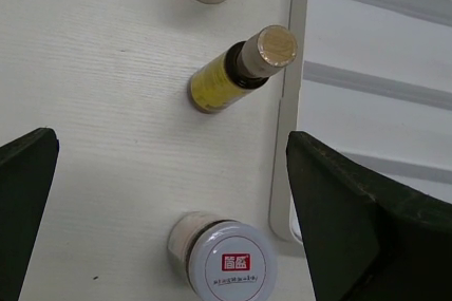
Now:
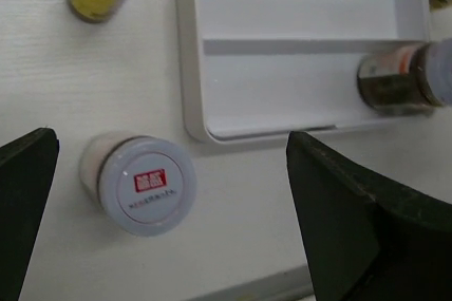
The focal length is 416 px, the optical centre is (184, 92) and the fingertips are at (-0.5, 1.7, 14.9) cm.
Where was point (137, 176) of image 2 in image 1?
[225, 256]
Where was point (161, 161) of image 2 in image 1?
[248, 246]
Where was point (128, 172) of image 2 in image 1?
[218, 250]
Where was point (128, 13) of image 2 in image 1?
[237, 109]
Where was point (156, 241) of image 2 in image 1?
out of view
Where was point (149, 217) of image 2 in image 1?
[230, 297]
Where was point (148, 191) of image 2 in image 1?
[232, 272]
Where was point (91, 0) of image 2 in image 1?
[210, 95]
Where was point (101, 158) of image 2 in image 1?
[195, 232]
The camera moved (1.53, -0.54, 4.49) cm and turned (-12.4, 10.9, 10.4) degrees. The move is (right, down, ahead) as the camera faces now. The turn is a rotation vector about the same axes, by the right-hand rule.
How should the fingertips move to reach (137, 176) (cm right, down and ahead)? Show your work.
In image 1: (225, 256)
Lens distortion: small
Without the rotation = (225, 256) rotated by (12.4, -10.9, -10.4) degrees = (165, 156)
Shift in x = 165 - 137 = 28 px
Pixels from centre = 165 - 184 = -19 px
Depth = (focal length * move right - pixels from centre * move ahead) / shift = (416 * 1.53 - (-19) * 4.49) / 28 = (636.48 - (-85.31)) / 28 = 721.79 / 28 = 25.8 cm
Right of the camera = (x - centre x) * depth / focal length = (137 - 184) * 25.8 / 416 = -2.9 cm
Down from the camera = (y - centre y) * depth / focal length = (176 - 92) * 25.8 / 416 = 5.2 cm
Offset = (right, down, depth) - fingertips = (-2.9, 5.2, 25.8) - (-0.5, 1.7, 14.9) = (-2.4, 3.5, 10.9) cm
If I closed now, would that point be between the fingertips? no
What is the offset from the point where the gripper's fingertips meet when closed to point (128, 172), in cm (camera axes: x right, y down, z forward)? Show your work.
In image 1: (218, 250)
Lens distortion: small
Without the rotation = (218, 250) rotated by (12.4, -10.9, -10.4) degrees = (158, 152)
Shift in x = 158 - 128 = 30 px
Pixels from centre = 158 - 184 = -26 px
Depth = (focal length * move right - pixels from centre * move ahead) / shift = (416 * 1.53 - (-26) * 4.49) / 30 = (636.48 - (-116.74)) / 30 = 753.22 / 30 = 25.1 cm
Right of the camera = (x - centre x) * depth / focal length = (128 - 184) * 25.1 / 416 = -3.4 cm
Down from the camera = (y - centre y) * depth / focal length = (172 - 92) * 25.1 / 416 = 4.8 cm
Offset = (right, down, depth) - fingertips = (-3.4, 4.8, 25.1) - (-0.5, 1.7, 14.9) = (-2.9, 3.1, 10.2) cm
If I closed now, would that point be between the fingertips? no
